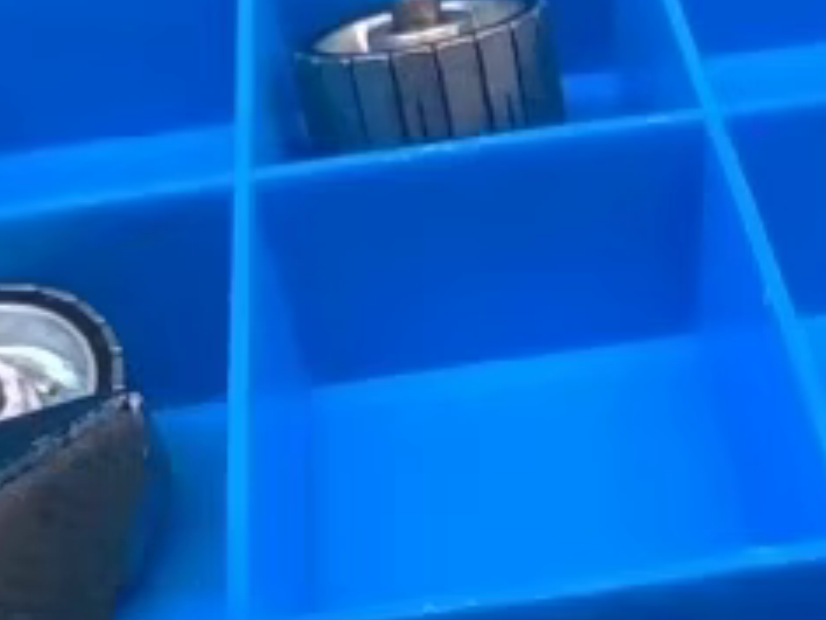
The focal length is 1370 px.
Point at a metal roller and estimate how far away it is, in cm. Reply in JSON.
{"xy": [435, 68], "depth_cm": 17.6}
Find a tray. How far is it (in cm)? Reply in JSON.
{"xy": [670, 418], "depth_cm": 16.2}
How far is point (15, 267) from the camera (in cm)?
15.4
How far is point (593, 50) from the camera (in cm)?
20.1
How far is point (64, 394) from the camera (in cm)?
14.5
